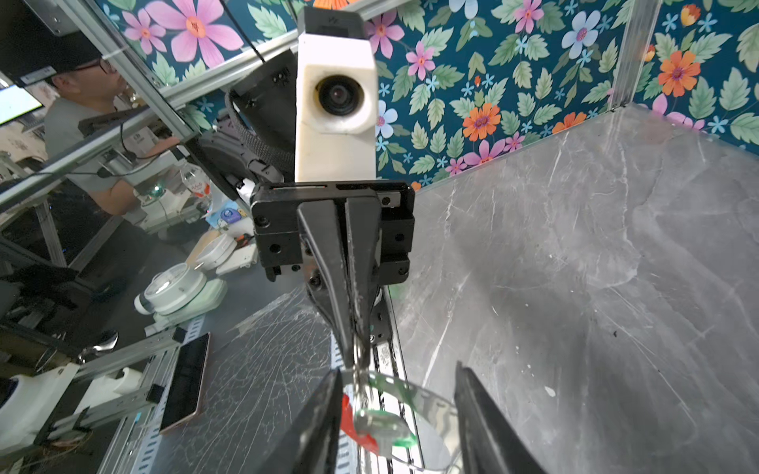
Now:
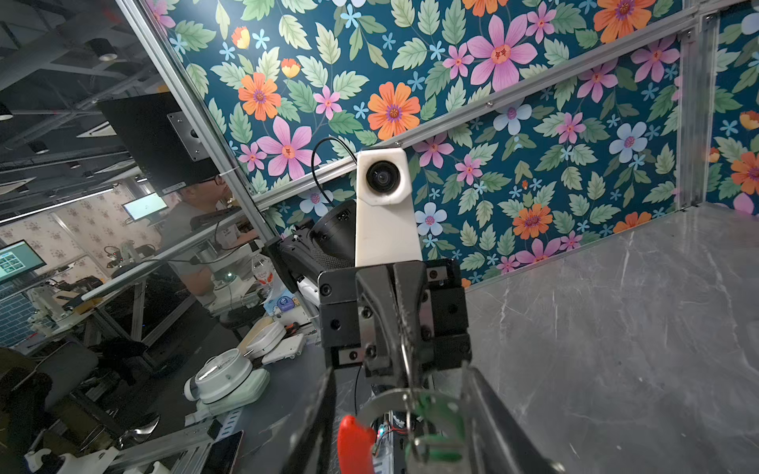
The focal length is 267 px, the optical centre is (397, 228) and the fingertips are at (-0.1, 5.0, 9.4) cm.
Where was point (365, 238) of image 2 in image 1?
[309, 154]
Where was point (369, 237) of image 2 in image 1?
[314, 154]
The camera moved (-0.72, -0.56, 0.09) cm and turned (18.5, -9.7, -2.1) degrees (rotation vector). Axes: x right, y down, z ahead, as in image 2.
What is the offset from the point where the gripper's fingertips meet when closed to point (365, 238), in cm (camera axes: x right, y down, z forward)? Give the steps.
Same point in image 1: (309, 154)
Lens distortion: small, but non-square pixels can throw off triangulation
Depth by eye ≈ 18.5 cm
Right of the camera = (x - centre x) * depth / focal length = (365 - 397) * 18.5 / 267 = -2.2 cm
Down from the camera = (y - centre y) * depth / focal length = (238 - 228) * 18.5 / 267 = 0.7 cm
Offset = (right, down, depth) - fingertips = (-2.2, 0.7, 18.5) - (-0.1, 5.0, 9.4) = (-2.1, -4.3, 9.1) cm
Between the fingers? no
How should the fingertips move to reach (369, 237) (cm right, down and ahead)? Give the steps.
Same point in image 1: (314, 154)
Lens distortion: small, but non-square pixels can throw off triangulation
Depth by eye ≈ 18.5 cm
Right of the camera = (x - centre x) * depth / focal length = (369 - 397) * 18.5 / 267 = -1.9 cm
Down from the camera = (y - centre y) * depth / focal length = (237 - 228) * 18.5 / 267 = 0.6 cm
Offset = (right, down, depth) - fingertips = (-1.9, 0.6, 18.5) - (-0.1, 5.0, 9.4) = (-1.8, -4.4, 9.1) cm
Between the fingers? no
